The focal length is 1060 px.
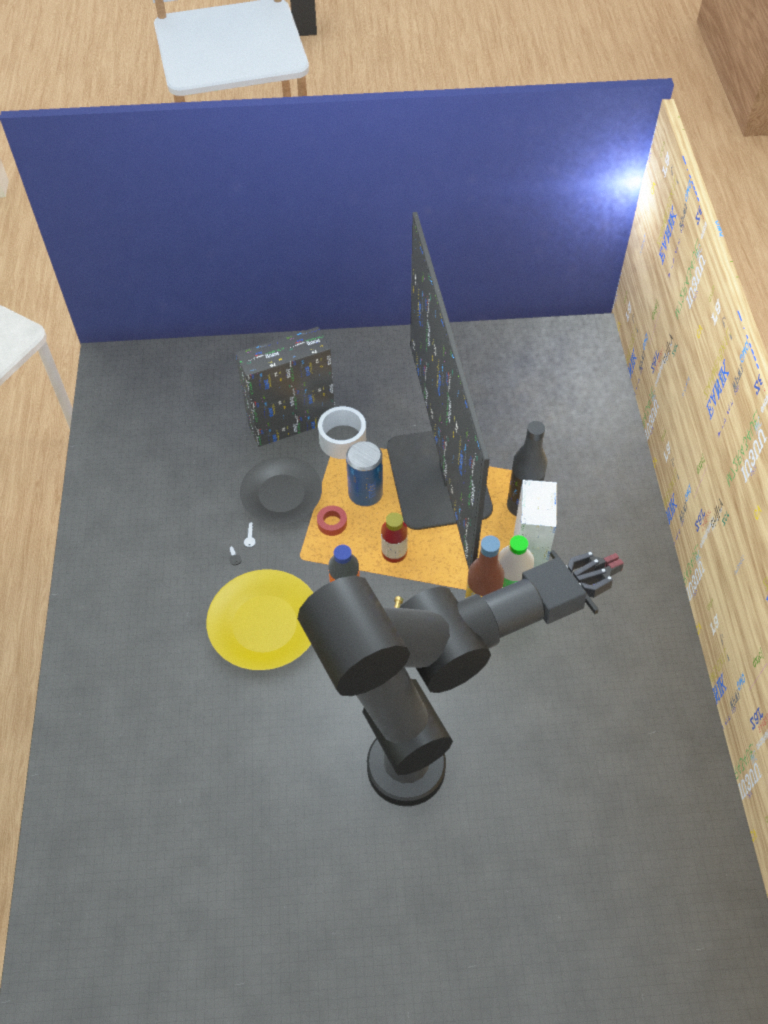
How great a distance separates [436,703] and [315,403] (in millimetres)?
631

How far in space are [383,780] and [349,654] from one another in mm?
540

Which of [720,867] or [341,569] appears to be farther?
[341,569]

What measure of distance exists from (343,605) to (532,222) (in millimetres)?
1144

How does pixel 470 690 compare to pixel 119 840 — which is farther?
pixel 470 690

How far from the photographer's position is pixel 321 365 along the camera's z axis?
194.8 centimetres

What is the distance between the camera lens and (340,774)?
169.1 centimetres

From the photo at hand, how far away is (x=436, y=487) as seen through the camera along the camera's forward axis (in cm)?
199.1

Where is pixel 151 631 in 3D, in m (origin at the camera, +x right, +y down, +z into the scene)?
(-0.405, 0.208, 1.838)

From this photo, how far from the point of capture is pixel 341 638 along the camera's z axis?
1.188 meters

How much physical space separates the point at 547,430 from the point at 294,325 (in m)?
0.593

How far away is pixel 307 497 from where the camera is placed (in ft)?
6.506

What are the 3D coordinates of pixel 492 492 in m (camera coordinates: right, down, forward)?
(0.205, -0.037, 1.996)

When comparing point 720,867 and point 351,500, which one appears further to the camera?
point 351,500

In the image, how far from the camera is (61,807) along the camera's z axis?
1.664 meters

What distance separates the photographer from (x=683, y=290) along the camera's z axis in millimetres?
1791

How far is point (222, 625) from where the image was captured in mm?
1831
